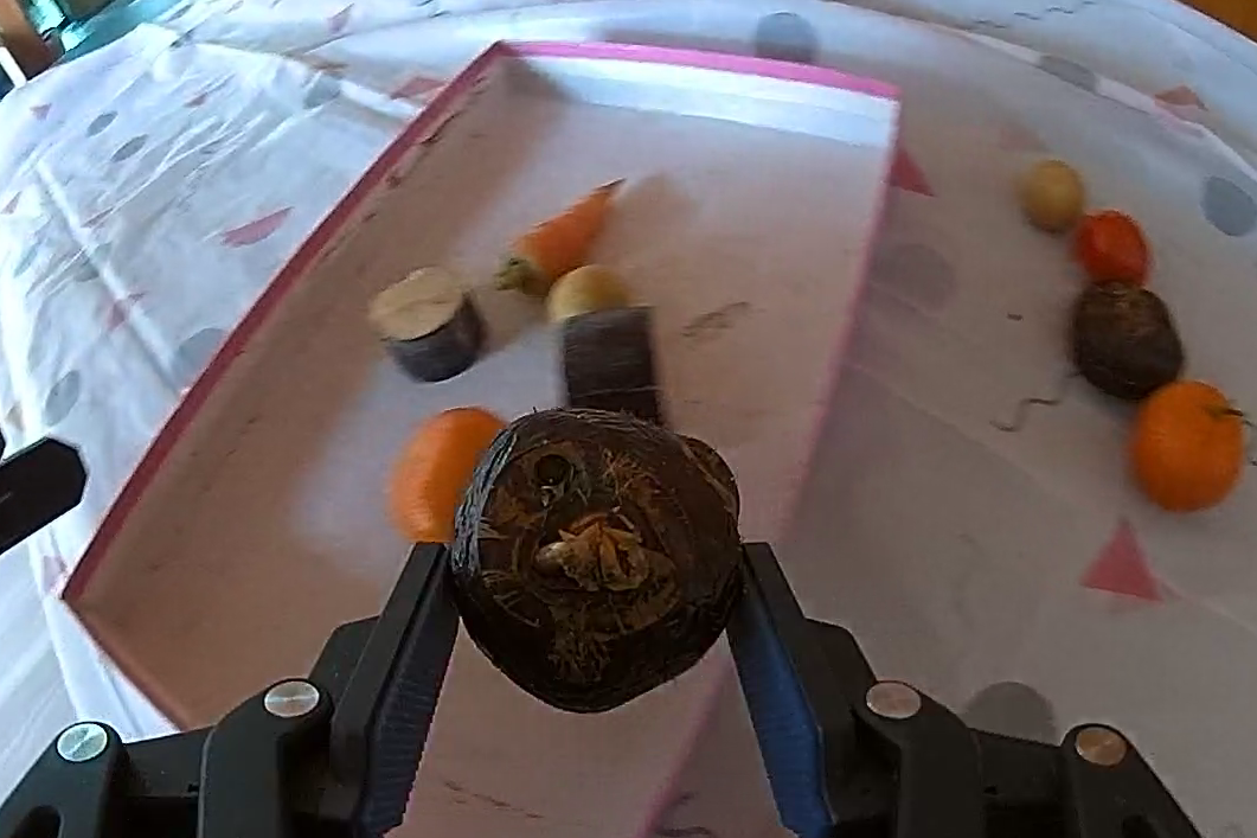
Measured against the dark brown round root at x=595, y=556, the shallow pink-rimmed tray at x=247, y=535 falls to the left in the image.
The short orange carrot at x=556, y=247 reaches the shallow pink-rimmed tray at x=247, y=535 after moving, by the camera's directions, 10.1 centimetres to the left, 9.5 centimetres down and 2.4 centimetres back.
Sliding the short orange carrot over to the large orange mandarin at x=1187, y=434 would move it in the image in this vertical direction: down.
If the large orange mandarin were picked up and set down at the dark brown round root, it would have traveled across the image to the left.
